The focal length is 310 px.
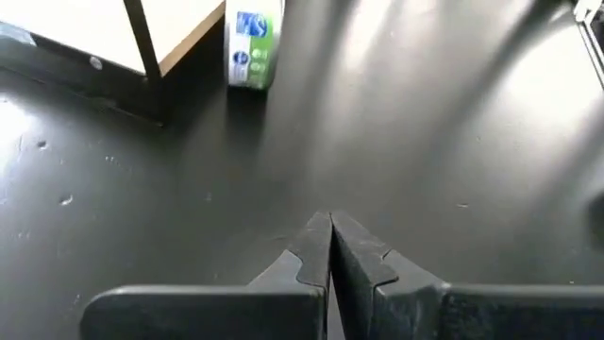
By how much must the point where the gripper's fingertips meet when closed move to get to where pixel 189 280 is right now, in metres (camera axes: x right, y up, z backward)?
(-0.072, -0.038, -0.054)

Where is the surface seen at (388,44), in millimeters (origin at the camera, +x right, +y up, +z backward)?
(89, 136, -322)

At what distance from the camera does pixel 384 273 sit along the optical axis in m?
0.064

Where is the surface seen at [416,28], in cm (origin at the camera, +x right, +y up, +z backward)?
(13.0, 16.7, -35.2)

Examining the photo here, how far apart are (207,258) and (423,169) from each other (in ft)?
0.551

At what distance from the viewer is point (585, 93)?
0.342 m

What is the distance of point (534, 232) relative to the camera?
0.223m

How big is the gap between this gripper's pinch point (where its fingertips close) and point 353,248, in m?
0.034

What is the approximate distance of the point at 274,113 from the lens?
0.238 meters

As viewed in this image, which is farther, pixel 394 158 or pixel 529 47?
pixel 529 47

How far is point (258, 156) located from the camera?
214 mm

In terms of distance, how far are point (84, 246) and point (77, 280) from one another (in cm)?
1.8

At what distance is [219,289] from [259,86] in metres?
0.216

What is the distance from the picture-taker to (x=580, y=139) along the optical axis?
0.294 metres

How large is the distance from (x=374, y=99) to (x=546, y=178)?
16.0cm

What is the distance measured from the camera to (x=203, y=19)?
0.752 feet

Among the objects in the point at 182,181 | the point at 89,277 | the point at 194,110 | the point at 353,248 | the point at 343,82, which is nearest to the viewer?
the point at 353,248

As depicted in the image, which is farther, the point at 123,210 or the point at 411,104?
the point at 411,104

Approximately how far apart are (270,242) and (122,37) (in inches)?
6.24

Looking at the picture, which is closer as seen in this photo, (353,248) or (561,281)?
(353,248)

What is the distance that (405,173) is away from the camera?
9.07 inches

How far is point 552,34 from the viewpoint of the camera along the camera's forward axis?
1.345 feet

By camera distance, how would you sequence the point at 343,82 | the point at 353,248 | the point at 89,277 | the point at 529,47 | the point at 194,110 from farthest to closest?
the point at 529,47 → the point at 343,82 → the point at 194,110 → the point at 89,277 → the point at 353,248

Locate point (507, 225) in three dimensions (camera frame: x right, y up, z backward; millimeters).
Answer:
(149, -38, -222)

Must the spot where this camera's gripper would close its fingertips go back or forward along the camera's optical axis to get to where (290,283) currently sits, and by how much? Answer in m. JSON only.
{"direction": "back", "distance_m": 0.050}

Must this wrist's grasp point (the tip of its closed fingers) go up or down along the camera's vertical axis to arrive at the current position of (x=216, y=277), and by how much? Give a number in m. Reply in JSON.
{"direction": "down", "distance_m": 0.038}

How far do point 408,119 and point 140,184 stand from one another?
0.212 meters
